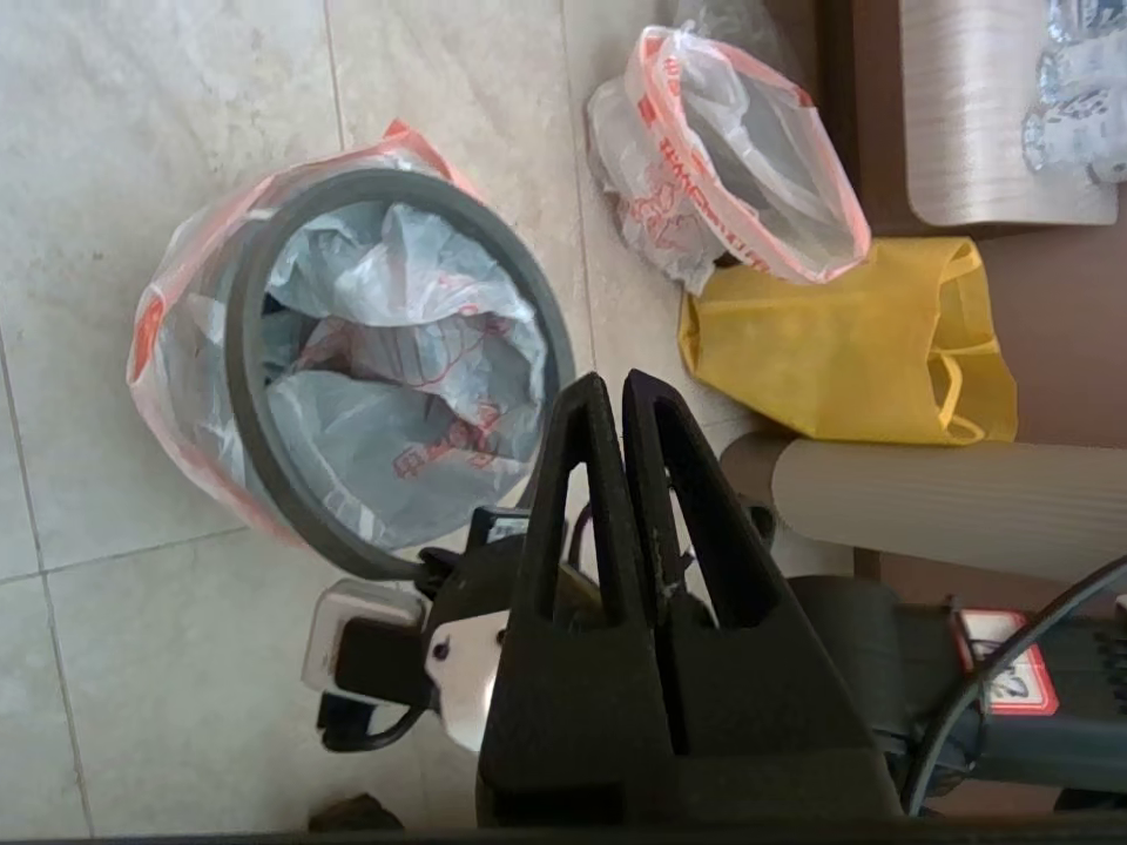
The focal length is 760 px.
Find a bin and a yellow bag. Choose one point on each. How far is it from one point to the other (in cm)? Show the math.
Bin: at (197, 351), depth ≈ 42.7 cm
Yellow bag: at (834, 342), depth ≈ 90.9 cm
Offset in the image plane ≈ 53.9 cm
Depth offset = 90.9 - 42.7 = 48.2 cm
Total distance = √(offset in the image plane² + depth offset²) = √(53.9² + 48.2²) = 72.3 cm
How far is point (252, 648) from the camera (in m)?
0.720
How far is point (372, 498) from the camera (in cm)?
51.2
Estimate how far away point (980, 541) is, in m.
0.826
